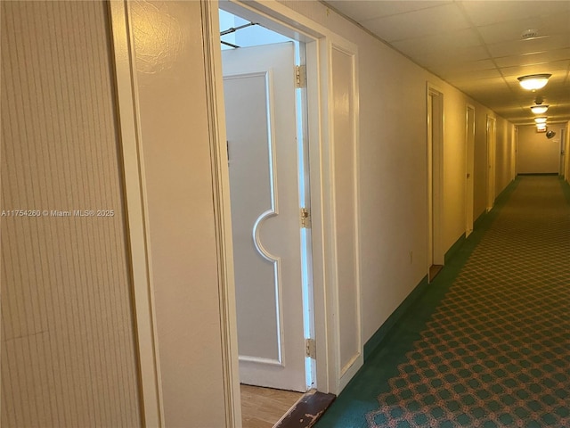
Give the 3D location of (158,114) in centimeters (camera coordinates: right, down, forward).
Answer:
(-40, -31, 143)

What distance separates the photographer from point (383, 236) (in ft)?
11.8

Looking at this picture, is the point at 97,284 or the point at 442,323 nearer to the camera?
the point at 97,284

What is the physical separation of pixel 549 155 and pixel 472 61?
810 inches

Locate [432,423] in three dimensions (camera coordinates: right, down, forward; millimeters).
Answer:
(806, 1142, 2492)

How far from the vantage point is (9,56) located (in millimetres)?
1014

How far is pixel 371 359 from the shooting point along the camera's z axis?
3.30 metres

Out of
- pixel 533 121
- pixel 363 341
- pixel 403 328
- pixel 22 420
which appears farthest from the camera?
pixel 533 121

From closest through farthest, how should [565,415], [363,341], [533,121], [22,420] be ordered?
1. [22,420]
2. [565,415]
3. [363,341]
4. [533,121]

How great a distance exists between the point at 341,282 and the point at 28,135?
2124mm

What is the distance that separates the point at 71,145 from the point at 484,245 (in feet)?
22.0

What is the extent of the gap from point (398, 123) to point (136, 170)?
9.60ft

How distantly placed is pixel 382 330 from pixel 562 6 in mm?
2489

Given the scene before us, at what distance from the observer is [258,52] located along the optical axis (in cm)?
259

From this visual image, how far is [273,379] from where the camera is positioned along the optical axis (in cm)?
293

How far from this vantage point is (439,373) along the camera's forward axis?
3.04 meters

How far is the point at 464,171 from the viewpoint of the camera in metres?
6.88

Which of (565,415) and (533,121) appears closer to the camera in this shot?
(565,415)

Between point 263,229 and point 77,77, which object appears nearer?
point 77,77

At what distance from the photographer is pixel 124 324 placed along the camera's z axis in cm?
133

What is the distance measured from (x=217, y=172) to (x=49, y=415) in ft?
3.01

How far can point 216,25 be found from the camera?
5.45 ft

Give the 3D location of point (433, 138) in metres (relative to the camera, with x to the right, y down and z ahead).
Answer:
(1.74, -0.88, 5.36)
